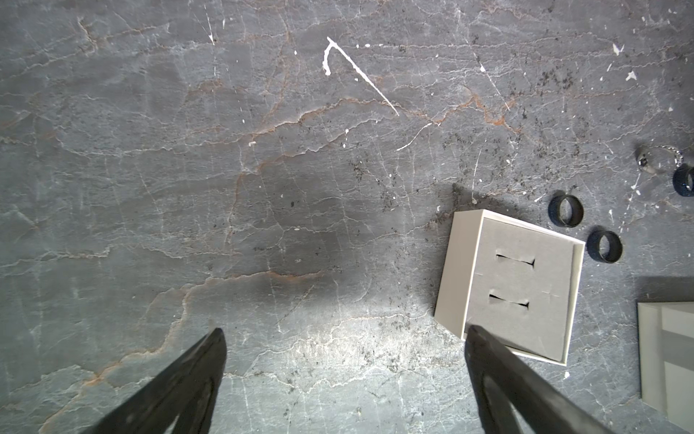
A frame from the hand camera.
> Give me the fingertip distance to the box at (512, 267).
120 mm
